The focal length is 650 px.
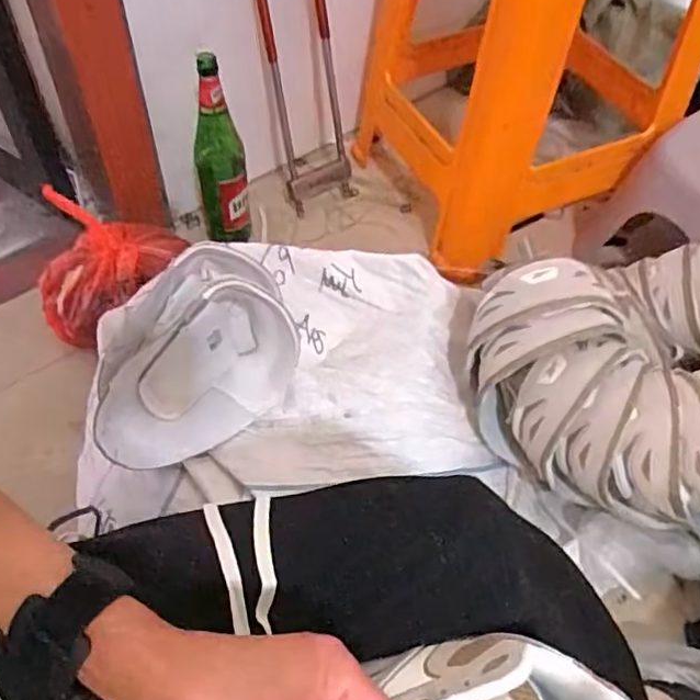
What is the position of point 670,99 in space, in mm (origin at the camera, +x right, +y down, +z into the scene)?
(421, -326, 967)

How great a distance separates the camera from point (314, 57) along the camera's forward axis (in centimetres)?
102.0

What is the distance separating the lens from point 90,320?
2.703 feet

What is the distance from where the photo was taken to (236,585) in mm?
333

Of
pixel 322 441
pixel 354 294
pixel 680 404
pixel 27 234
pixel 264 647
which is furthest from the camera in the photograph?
pixel 27 234

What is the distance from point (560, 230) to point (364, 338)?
1.378 feet

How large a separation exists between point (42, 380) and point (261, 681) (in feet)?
2.32

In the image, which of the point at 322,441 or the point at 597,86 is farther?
the point at 597,86

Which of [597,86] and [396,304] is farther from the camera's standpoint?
[597,86]

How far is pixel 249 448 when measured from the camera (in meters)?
0.70

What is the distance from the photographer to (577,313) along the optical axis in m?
0.69

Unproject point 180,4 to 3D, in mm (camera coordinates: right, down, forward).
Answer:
(-254, -494, 996)

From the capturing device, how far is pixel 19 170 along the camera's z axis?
1005 mm

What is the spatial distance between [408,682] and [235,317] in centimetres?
58.5

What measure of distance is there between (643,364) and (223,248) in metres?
0.46

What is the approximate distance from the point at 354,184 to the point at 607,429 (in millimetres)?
557

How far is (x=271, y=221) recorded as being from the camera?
1.07 metres

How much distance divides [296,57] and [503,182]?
377mm

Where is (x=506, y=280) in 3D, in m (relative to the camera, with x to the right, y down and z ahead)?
(0.159, -0.067, 0.716)

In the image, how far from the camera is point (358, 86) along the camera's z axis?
3.622ft

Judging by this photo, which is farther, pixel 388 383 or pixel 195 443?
pixel 388 383

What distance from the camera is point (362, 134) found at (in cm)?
113.1

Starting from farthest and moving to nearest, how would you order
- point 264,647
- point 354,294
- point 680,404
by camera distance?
point 354,294 → point 680,404 → point 264,647
